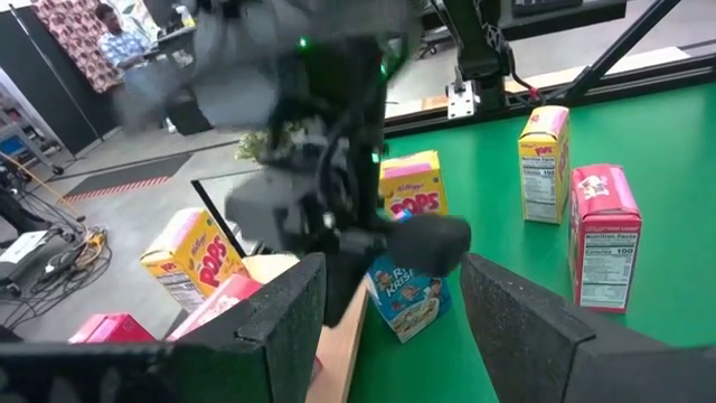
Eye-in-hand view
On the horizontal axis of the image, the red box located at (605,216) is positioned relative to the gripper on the right.
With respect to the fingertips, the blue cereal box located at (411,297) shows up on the right side of the frame.
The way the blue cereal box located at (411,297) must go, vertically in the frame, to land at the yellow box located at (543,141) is up.
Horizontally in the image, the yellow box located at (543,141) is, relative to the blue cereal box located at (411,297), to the right.
